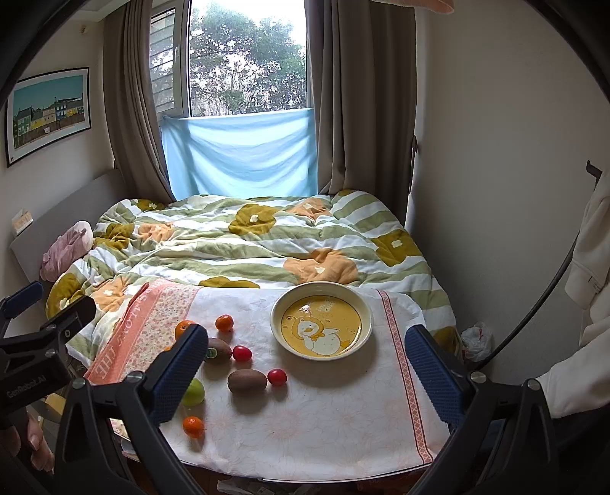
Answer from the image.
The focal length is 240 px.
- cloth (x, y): 317,411
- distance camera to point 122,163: 48.8 inches.
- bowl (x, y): 364,323
